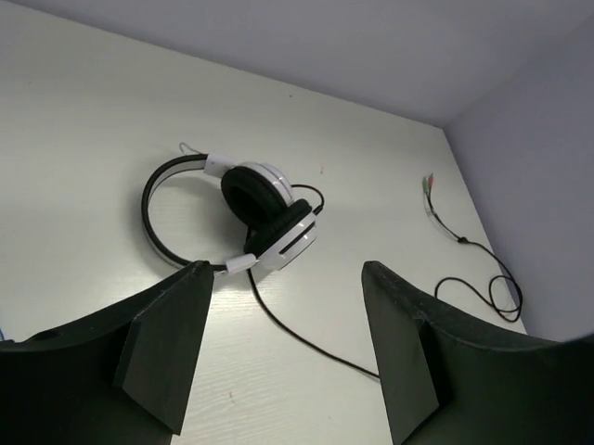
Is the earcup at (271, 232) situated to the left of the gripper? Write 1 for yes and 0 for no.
1
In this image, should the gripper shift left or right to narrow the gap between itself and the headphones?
Left.
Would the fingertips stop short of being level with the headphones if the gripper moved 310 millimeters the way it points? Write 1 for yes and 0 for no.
0
